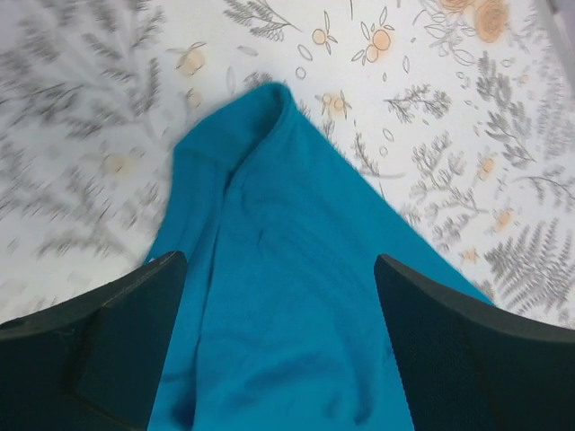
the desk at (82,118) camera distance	7 in
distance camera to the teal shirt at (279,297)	10 in
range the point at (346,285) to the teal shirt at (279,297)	2 in
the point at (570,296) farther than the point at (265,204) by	7 in
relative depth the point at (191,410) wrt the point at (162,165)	2 in
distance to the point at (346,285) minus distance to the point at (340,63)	2 in
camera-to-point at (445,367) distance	3 in
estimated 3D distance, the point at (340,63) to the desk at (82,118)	6 in
